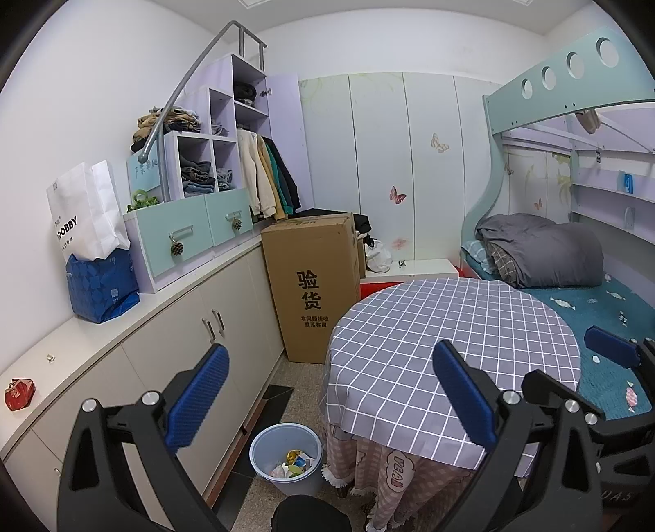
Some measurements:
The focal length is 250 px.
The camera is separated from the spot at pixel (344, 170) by 171.7 centimetres.
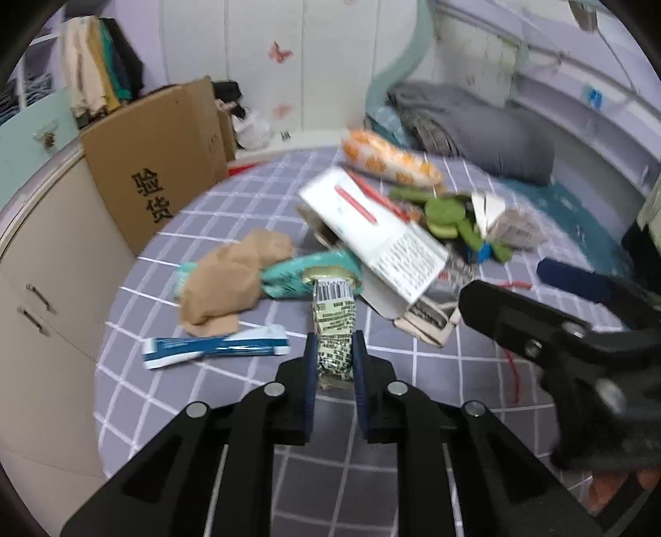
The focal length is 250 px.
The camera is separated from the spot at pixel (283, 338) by 15.9 centimetres.
